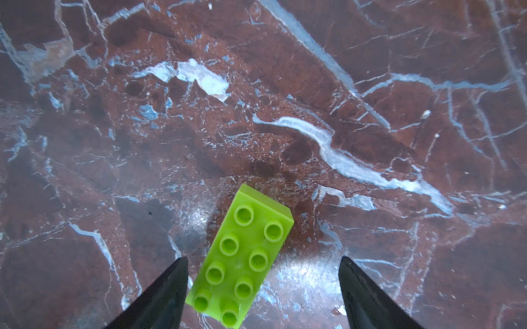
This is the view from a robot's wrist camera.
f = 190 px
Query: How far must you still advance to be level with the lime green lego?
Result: 0.6 centimeters.
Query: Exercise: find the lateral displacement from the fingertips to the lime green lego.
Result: Left by 0.1 centimeters.
